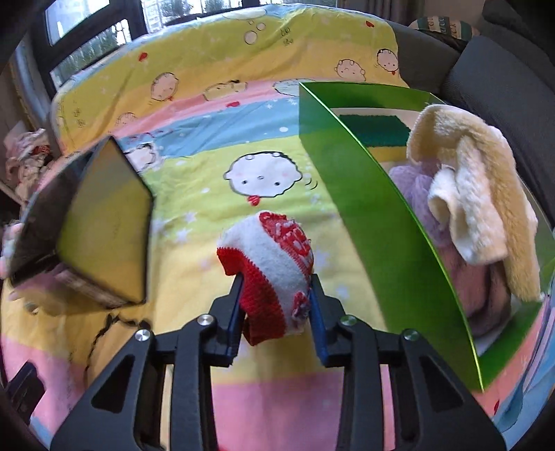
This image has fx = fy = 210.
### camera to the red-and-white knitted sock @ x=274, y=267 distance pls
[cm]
9.8cm

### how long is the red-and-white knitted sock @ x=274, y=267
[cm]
6.6cm

